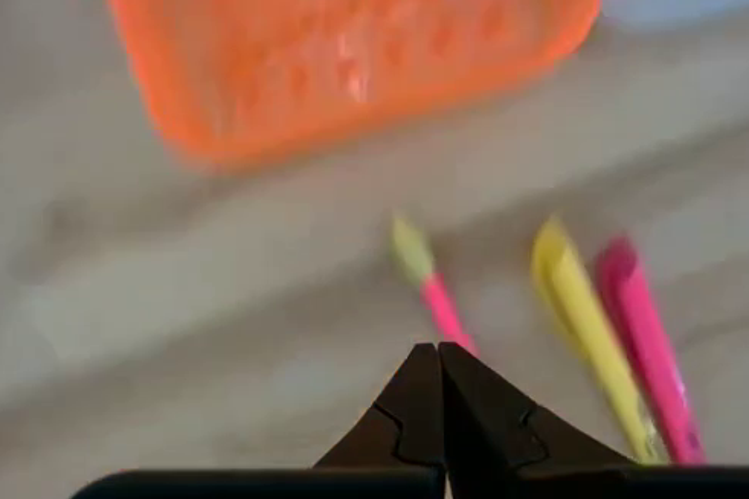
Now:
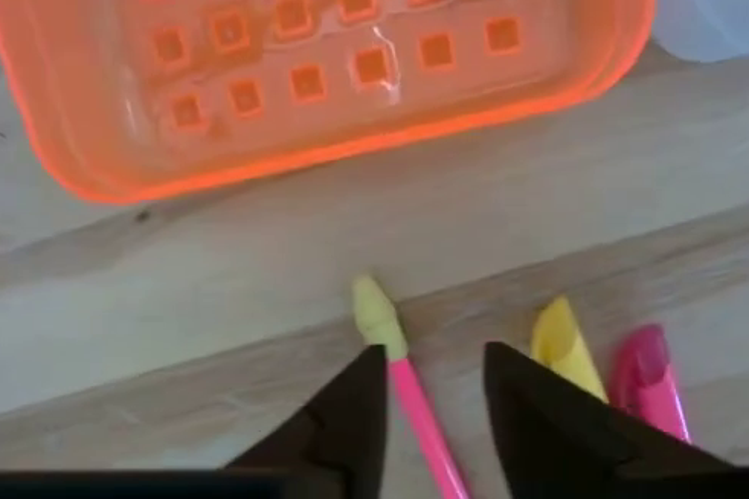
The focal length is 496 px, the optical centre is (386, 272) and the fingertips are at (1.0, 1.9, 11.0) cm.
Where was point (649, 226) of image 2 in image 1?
[614, 157]
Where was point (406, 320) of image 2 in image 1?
[437, 247]
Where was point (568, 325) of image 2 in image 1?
[558, 241]
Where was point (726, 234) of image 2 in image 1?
[670, 159]
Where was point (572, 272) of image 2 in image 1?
[561, 196]
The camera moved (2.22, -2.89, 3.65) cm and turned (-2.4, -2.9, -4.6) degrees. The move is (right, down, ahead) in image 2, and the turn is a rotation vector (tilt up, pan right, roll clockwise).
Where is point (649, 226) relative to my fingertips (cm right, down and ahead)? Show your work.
In image 1: (614, 157)
Lens distortion: small
Without the rotation = (614, 157) rotated by (2.4, 2.9, 4.6) degrees = (657, 152)
Parallax in y = 152 − 226 = -74 px
Pixels from centre = 152 − 272 = -120 px
Depth = (focal length × move down − pixels from centre × move ahead) / parallax = (496 × (-2.89) − (-120) × 3.65) / (-74) = (-1433.44 − (-438)) / (-74) = -995.44 / (-74) = 13.5 cm
Right of the camera = (x − centre x) × depth / focal length = (649 − 386) × 13.5 / 496 = 7.2 cm
Down from the camera = (y − centre y) × depth / focal length = (226 − 272) × 13.5 / 496 = -1.3 cm
Offset = (right, down, depth) − fingertips = (7.2, -1.3, 13.5) − (1.0, 1.9, 11.0) = (6.2, -3.2, 2.5) cm
Is that point where the fingertips would close? no
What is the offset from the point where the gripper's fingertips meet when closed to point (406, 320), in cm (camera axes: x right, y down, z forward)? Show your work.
In image 1: (437, 247)
Lens distortion: small
Without the rotation = (437, 247) rotated by (2.4, 2.9, 4.6) degrees = (465, 231)
Parallax in y = 231 − 320 = -89 px
Pixels from centre = 231 − 272 = -41 px
Depth = (focal length × move down − pixels from centre × move ahead) / parallax = (496 × (-2.89) − (-41) × 3.65) / (-89) = (-1433.44 − (-149.65)) / (-89) = -1283.79 / (-89) = 14.4 cm
Right of the camera = (x − centre x) × depth / focal length = (406 − 386) × 14.4 / 496 = 0.6 cm
Down from the camera = (y − centre y) × depth / focal length = (320 − 272) × 14.4 / 496 = 1.4 cm
Offset = (right, down, depth) − fingertips = (0.6, 1.4, 14.4) − (1.0, 1.9, 11.0) = (-0.4, -0.5, 3.4) cm
Is that point where the fingertips would close? no
